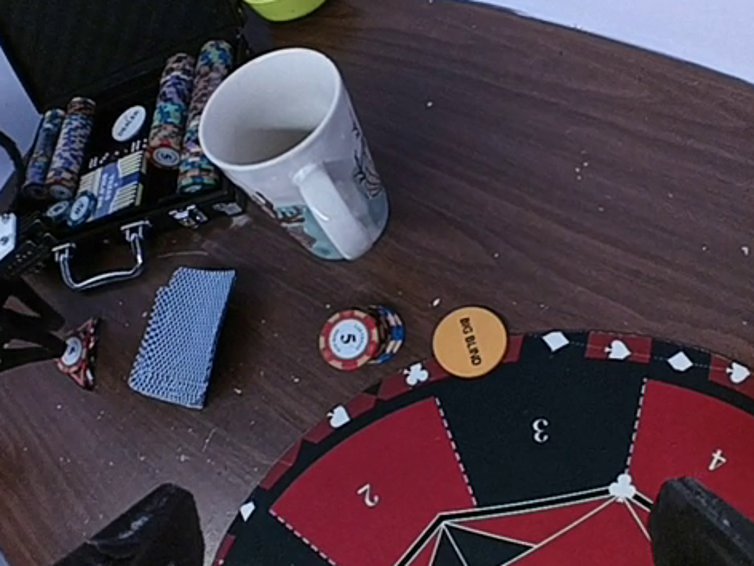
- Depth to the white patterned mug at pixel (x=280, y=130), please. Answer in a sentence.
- The distance between the lens and the white patterned mug at pixel (x=280, y=130) is 35.6cm.
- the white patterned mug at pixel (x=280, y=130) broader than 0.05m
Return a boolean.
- True
